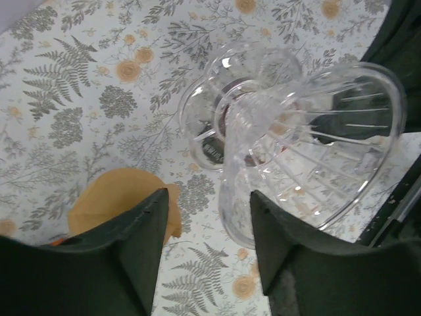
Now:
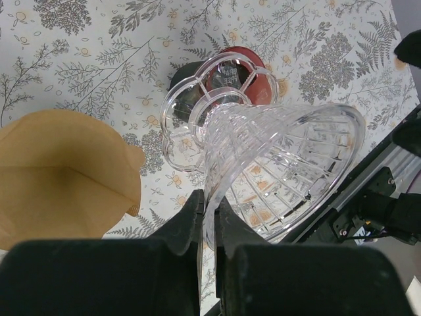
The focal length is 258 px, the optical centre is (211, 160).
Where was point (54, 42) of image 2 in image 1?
[114, 126]
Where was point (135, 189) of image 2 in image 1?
[176, 216]
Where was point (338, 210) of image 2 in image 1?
[400, 220]
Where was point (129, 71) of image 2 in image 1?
[168, 133]
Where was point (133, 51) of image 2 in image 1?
[169, 117]
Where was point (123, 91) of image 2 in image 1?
[166, 149]
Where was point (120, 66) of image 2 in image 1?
[161, 131]
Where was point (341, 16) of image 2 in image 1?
[343, 40]
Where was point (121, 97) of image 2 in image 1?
[166, 154]
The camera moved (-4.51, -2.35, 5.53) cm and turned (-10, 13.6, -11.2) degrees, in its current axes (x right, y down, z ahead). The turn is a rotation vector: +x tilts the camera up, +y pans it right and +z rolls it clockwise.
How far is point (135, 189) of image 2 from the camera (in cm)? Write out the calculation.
Match in image 1: (176, 216)
Lens distortion: small
Corrected for the turn = (176, 216) rotated by (10, -13.6, 11.2) degrees = (105, 158)
Disparity in y = 158 − 189 = -31 px
Pixels from centre = 158 − 160 = -2 px
Depth = (focal length × move down − pixels from centre × move ahead) ÷ disparity = (258 × (-2.35) − (-2) × 5.53) ÷ (-31) = (-606.3 − (-11.06)) ÷ (-31) = -595.24 ÷ (-31) = 19.2 cm
